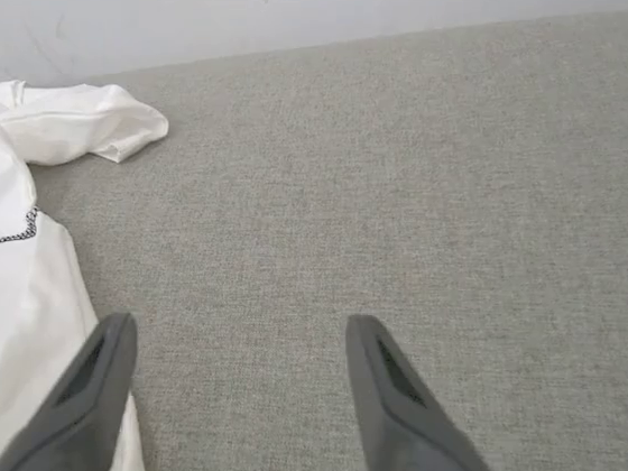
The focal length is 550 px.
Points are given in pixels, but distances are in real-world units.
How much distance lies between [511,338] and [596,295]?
0.04 metres

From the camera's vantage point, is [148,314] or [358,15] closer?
[148,314]

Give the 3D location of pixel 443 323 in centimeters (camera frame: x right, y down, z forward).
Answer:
(4.9, 3.4, 21.9)

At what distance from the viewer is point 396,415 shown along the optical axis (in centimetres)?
8.8

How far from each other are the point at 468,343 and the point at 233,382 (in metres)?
0.09

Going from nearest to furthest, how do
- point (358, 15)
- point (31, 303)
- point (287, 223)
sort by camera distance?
point (31, 303) → point (287, 223) → point (358, 15)

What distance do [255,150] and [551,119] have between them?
0.16 m

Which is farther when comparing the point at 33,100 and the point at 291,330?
the point at 33,100

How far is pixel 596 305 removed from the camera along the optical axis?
8.62 inches

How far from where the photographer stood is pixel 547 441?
18.6 cm

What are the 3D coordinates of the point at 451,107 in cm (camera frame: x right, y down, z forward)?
(7.6, -7.2, 32.6)

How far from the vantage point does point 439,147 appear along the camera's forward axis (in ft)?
0.97

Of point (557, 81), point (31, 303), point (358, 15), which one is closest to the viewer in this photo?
point (31, 303)

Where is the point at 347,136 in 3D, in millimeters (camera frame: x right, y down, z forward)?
(17, -55, 316)

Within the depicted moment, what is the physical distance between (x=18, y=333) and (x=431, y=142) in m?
0.22

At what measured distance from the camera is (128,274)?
25.5 centimetres

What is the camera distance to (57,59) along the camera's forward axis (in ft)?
2.02

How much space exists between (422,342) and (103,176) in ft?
0.69

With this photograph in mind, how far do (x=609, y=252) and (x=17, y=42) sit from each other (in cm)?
63.0

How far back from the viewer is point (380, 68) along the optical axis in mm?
380

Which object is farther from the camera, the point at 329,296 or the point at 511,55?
the point at 511,55

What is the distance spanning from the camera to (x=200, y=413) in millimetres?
204

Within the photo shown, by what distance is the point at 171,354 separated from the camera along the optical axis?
0.22 metres
